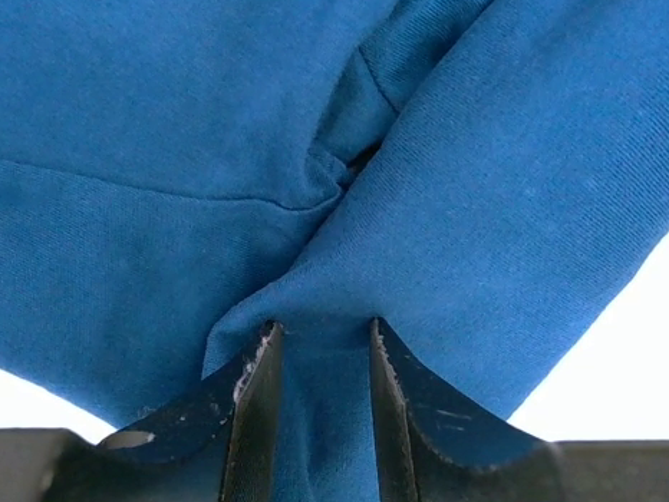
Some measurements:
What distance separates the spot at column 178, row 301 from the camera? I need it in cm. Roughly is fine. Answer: 15 centimetres
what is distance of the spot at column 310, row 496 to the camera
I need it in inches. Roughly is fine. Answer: 6 inches
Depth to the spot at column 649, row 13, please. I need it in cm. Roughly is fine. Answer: 12 centimetres
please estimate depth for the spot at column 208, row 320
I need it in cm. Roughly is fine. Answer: 15 centimetres
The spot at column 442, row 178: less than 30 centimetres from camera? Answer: yes
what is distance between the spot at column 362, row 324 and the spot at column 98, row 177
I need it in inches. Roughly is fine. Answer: 3 inches
